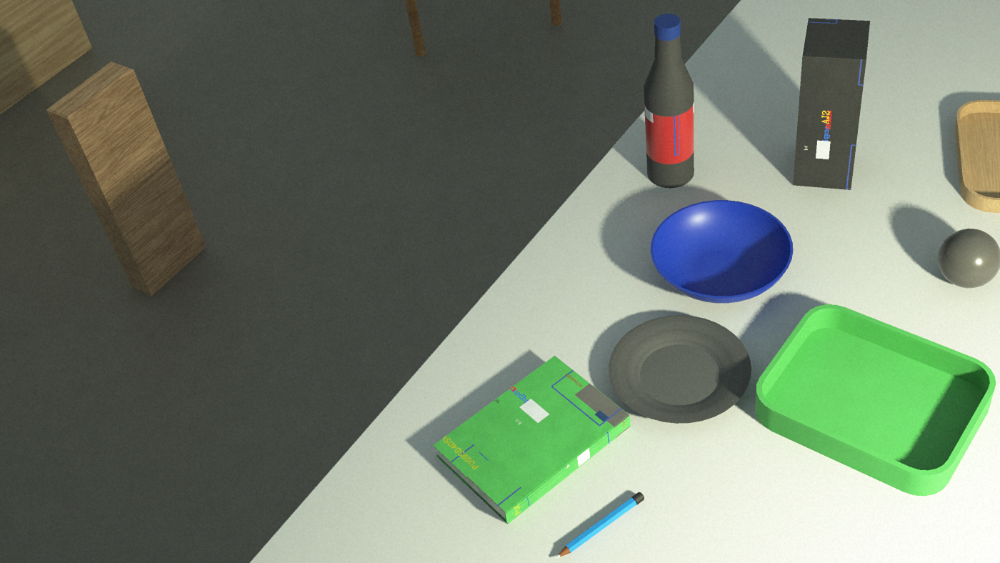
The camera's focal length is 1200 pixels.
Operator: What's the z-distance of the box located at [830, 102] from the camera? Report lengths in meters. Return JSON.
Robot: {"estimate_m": 1.40}
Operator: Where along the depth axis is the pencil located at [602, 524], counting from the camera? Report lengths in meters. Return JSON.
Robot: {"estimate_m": 1.19}
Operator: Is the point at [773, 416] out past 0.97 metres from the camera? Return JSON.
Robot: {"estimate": true}
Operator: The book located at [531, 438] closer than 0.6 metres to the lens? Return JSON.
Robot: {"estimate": false}
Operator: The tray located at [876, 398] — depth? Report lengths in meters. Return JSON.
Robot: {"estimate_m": 1.26}
